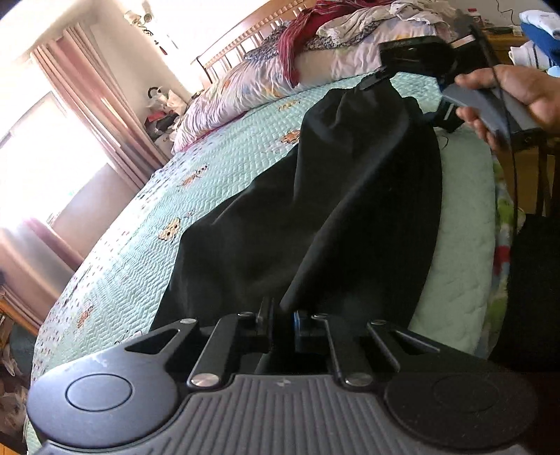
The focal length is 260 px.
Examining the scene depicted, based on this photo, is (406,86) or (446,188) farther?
(406,86)

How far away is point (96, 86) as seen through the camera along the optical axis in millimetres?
1706

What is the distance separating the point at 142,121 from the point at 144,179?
621mm

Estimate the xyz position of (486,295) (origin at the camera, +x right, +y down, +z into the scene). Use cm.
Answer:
(15.2, 4.2, 15.1)

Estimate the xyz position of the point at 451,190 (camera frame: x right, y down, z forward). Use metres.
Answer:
(0.177, -0.052, 0.234)

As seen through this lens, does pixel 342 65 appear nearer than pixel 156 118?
Yes

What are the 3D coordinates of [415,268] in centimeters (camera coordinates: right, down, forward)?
(10.6, 2.4, 19.3)

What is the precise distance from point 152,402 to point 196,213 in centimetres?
56.1

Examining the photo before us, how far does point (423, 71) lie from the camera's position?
0.768 feet

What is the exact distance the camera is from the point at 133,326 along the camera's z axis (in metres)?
0.390

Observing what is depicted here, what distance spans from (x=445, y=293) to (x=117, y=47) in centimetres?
328.3

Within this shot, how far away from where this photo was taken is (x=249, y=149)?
692 mm

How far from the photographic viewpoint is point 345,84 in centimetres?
70.9

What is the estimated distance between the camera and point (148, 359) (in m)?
0.062

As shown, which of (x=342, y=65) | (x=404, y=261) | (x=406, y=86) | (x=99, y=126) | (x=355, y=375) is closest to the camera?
(x=355, y=375)

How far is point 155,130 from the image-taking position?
211.0 cm

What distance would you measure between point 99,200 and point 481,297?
8.840 feet

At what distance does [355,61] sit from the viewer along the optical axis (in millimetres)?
696

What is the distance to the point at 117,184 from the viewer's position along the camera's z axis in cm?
211.6

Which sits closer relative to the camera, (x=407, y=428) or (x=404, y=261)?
(x=407, y=428)

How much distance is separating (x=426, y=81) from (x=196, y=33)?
6.316ft

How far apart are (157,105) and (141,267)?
2320mm

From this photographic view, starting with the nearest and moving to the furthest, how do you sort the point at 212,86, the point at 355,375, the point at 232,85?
1. the point at 355,375
2. the point at 232,85
3. the point at 212,86
